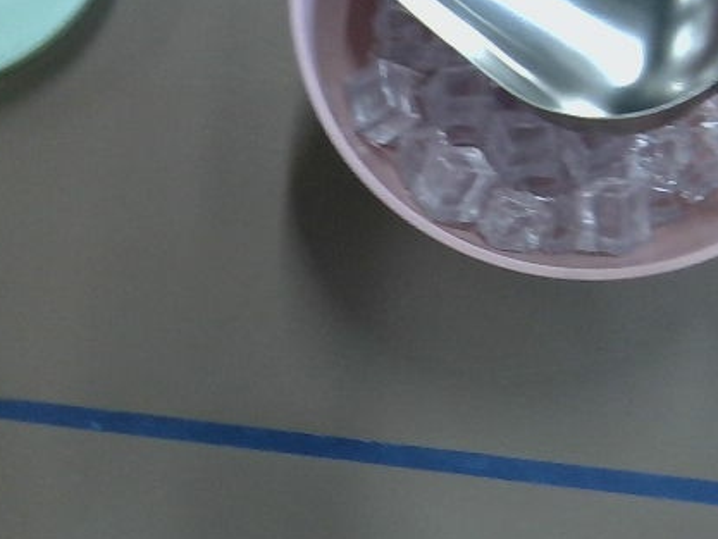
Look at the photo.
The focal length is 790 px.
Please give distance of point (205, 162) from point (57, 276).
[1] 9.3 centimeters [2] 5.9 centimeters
1
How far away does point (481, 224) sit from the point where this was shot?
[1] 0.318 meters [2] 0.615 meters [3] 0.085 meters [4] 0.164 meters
1
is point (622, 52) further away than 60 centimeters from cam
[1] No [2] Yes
1
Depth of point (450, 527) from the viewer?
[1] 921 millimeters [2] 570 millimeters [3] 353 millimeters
3
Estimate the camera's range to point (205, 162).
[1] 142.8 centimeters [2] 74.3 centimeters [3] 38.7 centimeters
3
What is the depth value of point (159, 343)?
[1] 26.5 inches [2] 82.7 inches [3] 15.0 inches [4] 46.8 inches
3
